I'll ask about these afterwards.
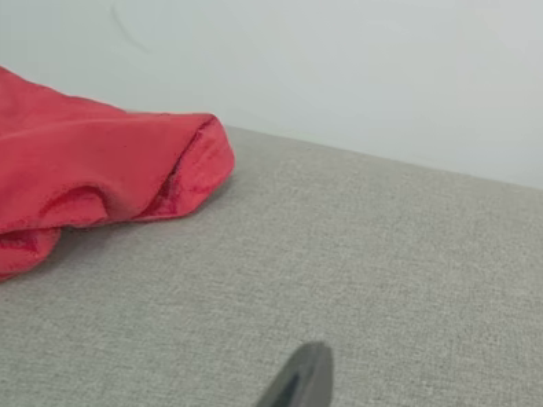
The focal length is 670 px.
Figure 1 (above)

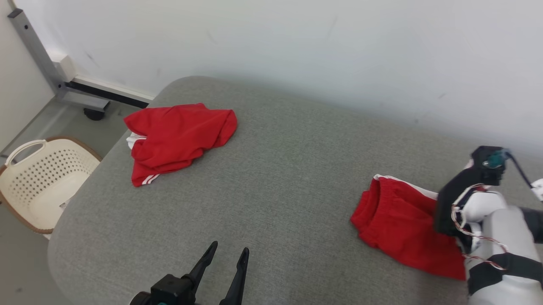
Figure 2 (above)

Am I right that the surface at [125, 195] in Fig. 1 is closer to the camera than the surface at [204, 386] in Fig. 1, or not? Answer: no
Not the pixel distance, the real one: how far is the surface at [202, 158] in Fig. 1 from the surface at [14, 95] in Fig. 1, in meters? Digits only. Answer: 0.095
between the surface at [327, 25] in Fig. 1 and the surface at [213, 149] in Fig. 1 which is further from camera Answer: surface at [327, 25] in Fig. 1
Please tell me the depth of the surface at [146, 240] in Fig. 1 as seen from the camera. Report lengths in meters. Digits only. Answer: 0.371
